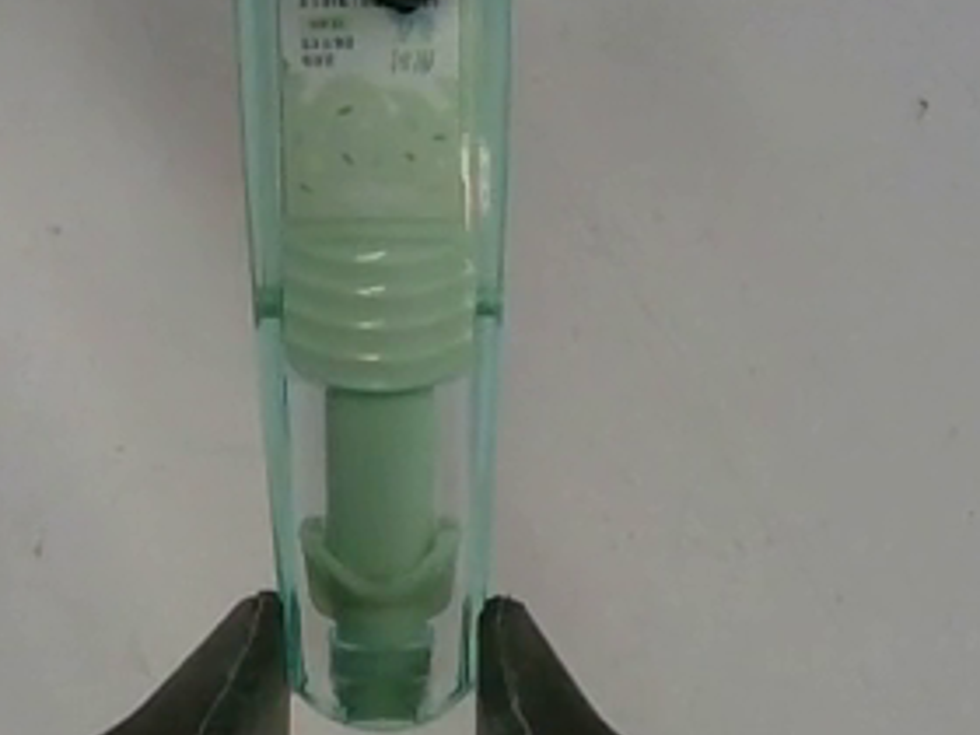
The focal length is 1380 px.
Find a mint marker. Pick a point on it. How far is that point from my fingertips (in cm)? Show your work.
Where the fingertips would meet: pixel (384, 628), depth ≈ 14.9 cm
Mint marker: pixel (376, 106), depth ≈ 12.6 cm
Ahead = object depth - fingertip depth = 12.6 - 14.9 = -2.3 cm
Right of the fingertips ≈ 0.0 cm
Down from the fingertips ≈ -5.0 cm
Distance = sqrt(ahead^2 + right^2 + down^2) = sqrt((-2.3)^2 + 0.0^2 + (-5.0)^2) = 5.5 cm
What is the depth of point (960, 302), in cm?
43.8
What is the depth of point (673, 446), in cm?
39.5
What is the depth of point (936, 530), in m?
0.402
